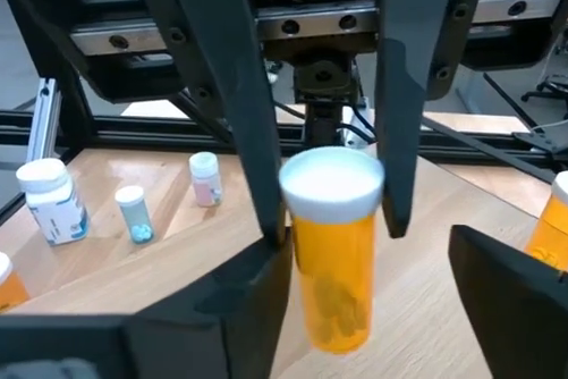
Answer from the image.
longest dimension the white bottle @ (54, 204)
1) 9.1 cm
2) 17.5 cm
1)
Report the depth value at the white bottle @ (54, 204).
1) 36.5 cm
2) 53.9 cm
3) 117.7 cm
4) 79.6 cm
1)
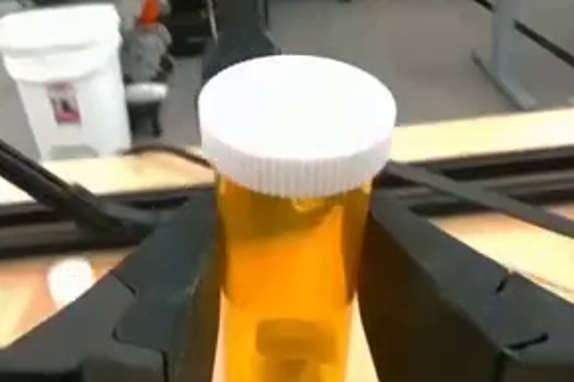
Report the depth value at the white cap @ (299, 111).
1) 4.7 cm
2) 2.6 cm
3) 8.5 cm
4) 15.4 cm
3)
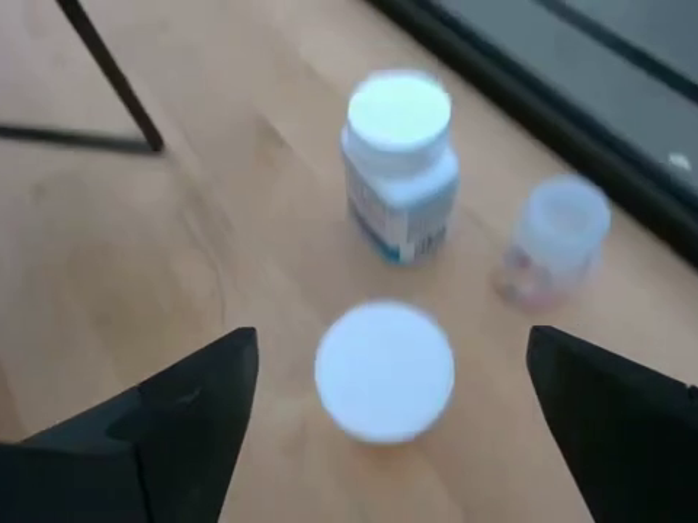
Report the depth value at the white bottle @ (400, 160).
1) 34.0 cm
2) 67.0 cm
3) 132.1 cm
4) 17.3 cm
4)
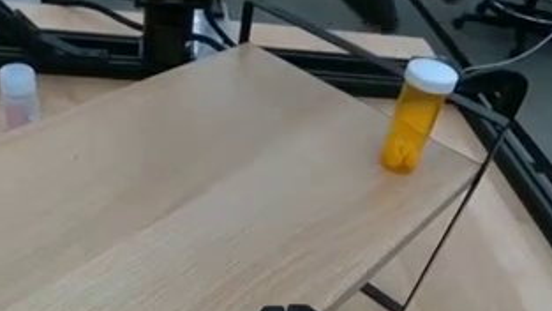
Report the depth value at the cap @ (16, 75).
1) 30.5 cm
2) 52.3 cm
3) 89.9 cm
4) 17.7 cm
2)
